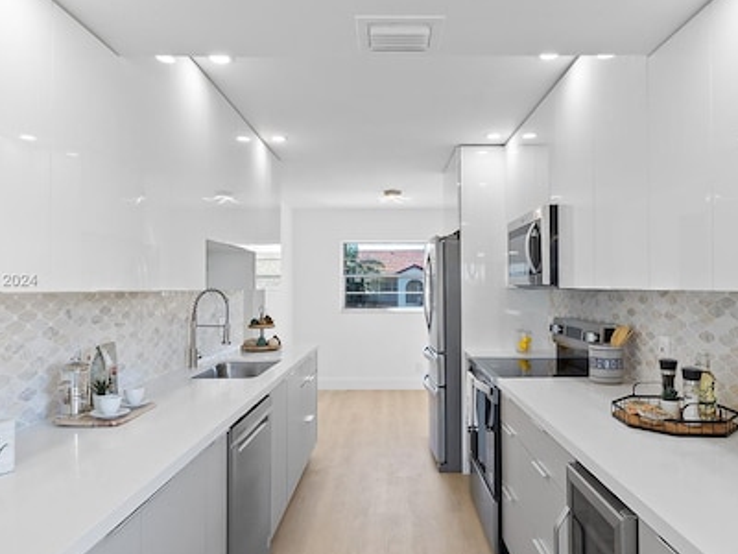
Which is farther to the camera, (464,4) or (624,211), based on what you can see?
(624,211)

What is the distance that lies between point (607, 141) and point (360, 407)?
4831 mm

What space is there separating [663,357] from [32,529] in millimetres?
2346

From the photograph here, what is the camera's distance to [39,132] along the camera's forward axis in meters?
1.55

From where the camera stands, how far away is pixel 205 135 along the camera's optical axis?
9.40ft

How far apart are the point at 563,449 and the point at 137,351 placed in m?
1.99

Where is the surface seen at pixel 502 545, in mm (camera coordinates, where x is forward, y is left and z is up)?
(2937, -701, -1399)

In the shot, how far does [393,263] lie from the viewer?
25.4ft

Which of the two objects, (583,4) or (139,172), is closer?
(583,4)

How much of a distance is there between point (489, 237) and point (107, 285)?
284 cm

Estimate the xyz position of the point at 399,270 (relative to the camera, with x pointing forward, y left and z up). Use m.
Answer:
(7.72, -0.43, 0.08)

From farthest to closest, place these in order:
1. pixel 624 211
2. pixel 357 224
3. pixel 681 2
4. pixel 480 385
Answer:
pixel 357 224
pixel 480 385
pixel 624 211
pixel 681 2

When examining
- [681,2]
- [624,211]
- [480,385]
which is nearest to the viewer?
[681,2]

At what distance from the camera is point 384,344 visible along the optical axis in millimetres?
7634

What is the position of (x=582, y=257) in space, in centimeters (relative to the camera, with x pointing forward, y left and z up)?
(255, -97, 9)

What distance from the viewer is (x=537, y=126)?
3.26 metres

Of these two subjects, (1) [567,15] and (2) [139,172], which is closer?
(1) [567,15]

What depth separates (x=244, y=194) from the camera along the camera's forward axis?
11.9ft

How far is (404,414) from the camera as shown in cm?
613

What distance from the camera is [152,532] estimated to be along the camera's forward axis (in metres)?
1.52

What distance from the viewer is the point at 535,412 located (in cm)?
217

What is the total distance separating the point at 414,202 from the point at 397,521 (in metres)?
4.35

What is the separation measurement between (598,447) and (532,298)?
2431mm
